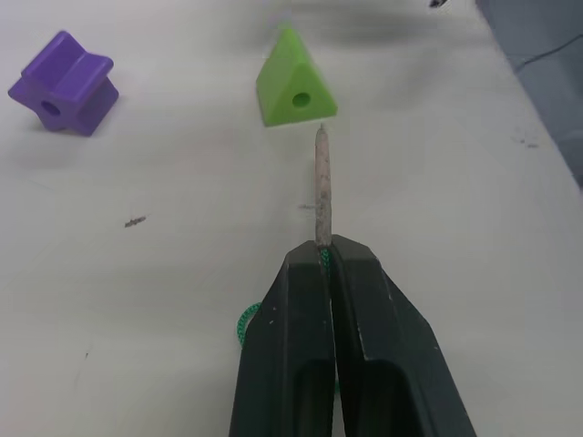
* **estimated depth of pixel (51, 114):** 5.7 inches
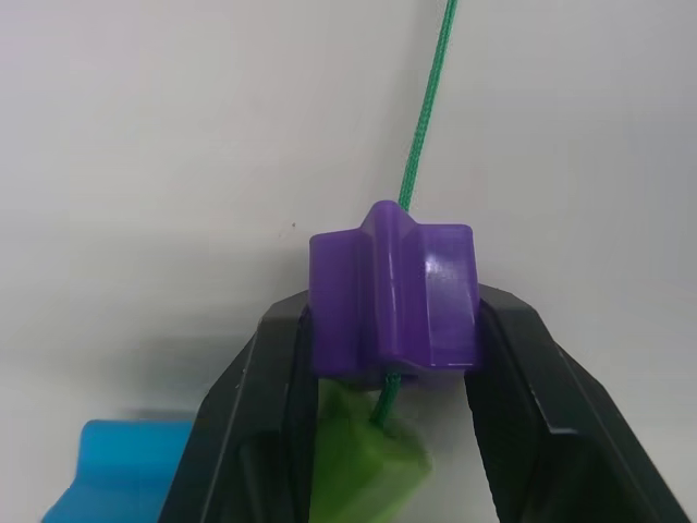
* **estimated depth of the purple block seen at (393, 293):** 2.8 inches
